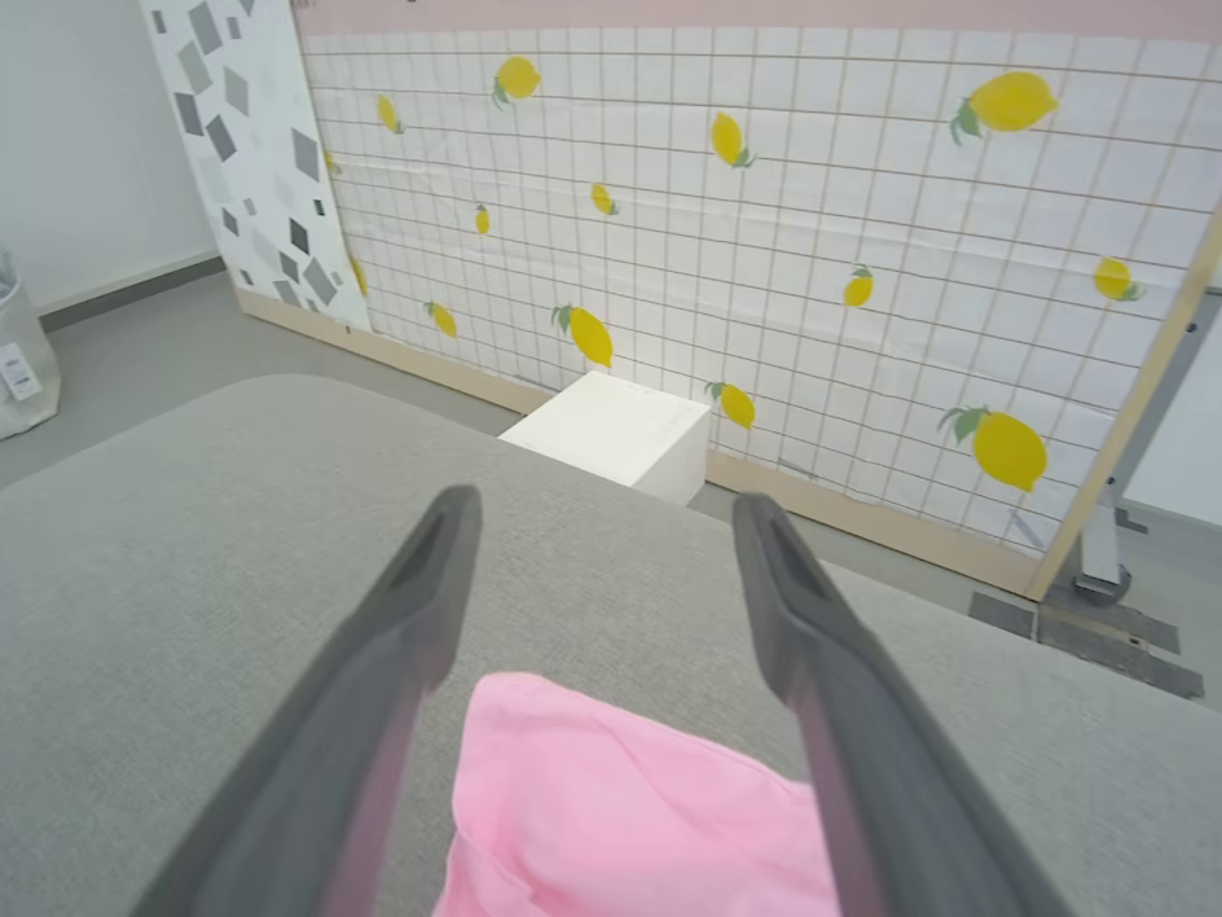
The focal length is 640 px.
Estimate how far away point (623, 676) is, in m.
0.316
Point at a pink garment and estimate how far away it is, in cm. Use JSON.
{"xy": [625, 821], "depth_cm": 21.5}
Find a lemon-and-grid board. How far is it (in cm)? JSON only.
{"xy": [821, 222], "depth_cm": 72.8}
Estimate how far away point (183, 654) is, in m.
0.336
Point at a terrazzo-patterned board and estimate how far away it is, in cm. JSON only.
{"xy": [216, 25], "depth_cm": 116.0}
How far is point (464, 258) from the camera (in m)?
1.099
